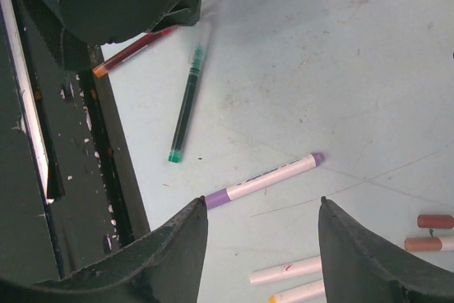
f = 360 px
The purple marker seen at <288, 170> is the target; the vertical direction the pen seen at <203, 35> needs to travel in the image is down.
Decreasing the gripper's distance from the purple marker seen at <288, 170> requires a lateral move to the right.
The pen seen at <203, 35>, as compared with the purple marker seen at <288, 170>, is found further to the left in the image.
